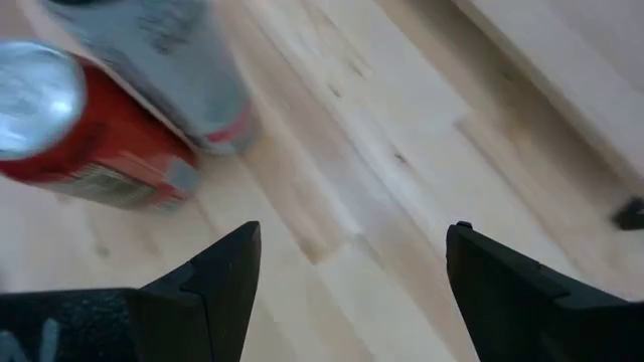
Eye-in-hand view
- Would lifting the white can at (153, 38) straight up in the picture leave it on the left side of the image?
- Yes
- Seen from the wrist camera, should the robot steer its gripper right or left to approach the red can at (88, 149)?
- Left
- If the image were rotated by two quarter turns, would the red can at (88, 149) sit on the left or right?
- Right
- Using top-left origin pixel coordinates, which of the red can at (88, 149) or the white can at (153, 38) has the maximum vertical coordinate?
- The red can
